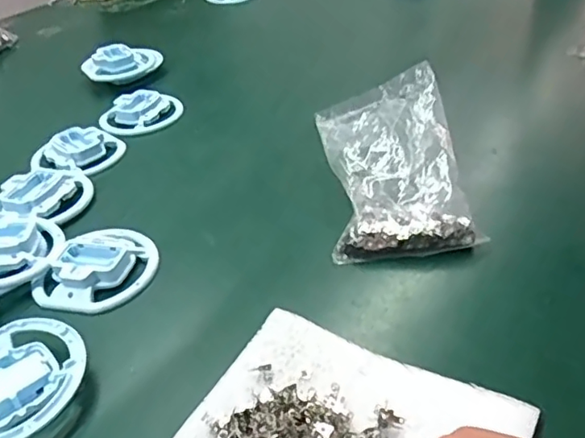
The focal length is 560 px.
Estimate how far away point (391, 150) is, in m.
0.482
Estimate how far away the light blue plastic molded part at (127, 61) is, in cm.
79.9
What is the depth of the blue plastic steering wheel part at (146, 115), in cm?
70.4
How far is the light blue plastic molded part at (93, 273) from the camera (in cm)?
47.2
